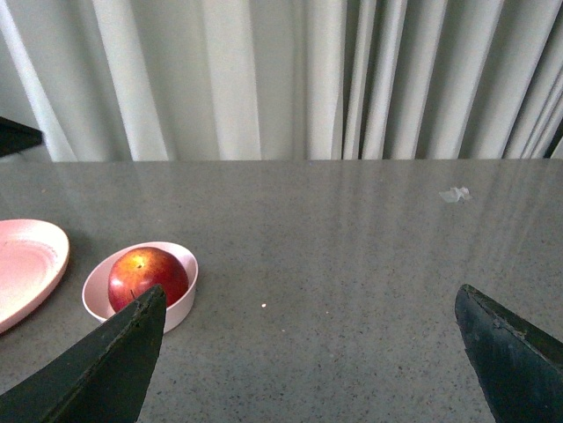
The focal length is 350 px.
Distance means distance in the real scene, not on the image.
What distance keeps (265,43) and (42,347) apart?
1.750 feet

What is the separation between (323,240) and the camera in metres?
0.499

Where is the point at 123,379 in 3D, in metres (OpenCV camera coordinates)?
(-0.035, 0.037, 0.078)

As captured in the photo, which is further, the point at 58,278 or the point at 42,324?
the point at 58,278

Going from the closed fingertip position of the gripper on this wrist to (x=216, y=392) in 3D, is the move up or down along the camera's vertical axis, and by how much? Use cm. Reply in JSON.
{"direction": "down", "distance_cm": 13.5}

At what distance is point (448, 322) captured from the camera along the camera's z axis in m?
0.374

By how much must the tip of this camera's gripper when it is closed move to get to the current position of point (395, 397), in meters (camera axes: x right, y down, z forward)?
(0.092, 0.137, 0.207)

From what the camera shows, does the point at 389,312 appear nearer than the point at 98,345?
No

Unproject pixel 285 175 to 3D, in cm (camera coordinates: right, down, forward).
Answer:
(0.7, -7.6, 67.4)

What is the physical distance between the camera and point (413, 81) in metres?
0.616

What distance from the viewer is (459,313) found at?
0.325 ft

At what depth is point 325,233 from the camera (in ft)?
1.676

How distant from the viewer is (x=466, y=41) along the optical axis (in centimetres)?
57.9

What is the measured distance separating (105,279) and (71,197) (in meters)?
0.290

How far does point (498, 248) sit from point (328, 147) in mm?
346

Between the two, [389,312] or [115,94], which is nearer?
[389,312]

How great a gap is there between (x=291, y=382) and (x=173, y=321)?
136mm

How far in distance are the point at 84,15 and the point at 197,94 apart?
22.2cm

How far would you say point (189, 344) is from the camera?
35.4cm

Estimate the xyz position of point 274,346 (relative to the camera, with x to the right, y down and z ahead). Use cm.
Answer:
(-0.7, 13.1, 35.1)

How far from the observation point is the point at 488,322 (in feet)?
0.280

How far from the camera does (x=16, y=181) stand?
2.158 ft

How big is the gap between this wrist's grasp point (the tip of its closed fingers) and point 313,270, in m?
0.348

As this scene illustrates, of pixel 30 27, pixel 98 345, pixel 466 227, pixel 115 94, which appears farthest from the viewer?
pixel 115 94

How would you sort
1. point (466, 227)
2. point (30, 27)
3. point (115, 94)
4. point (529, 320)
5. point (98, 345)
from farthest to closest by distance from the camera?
point (115, 94)
point (30, 27)
point (466, 227)
point (529, 320)
point (98, 345)

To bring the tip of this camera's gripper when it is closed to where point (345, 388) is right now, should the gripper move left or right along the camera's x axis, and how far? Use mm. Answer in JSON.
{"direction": "right", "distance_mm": 49}

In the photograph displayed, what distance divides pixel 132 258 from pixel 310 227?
26.3cm
